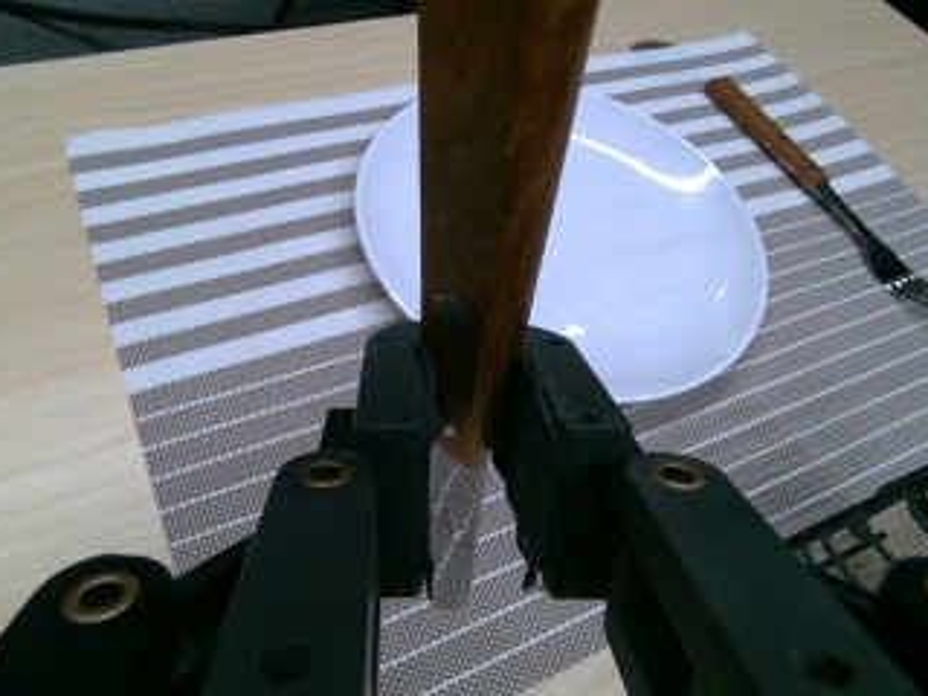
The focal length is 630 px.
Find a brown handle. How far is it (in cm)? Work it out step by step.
Position in the image: (729, 94)
Endpoints: (714, 81), (820, 188)
Span in pixels = √((820 - 714)² + (188 - 81)²) = 151 px
True span ≈ 9.4 cm
Depth = focal length × true span / span in pixels = 630 × 9.4 / 151 = 39.2 cm
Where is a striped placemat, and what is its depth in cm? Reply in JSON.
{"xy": [874, 381], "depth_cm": 29.8}
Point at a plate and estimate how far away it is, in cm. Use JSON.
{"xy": [651, 291], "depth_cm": 30.0}
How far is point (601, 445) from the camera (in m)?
0.076
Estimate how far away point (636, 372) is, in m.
0.269
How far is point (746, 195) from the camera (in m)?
0.354
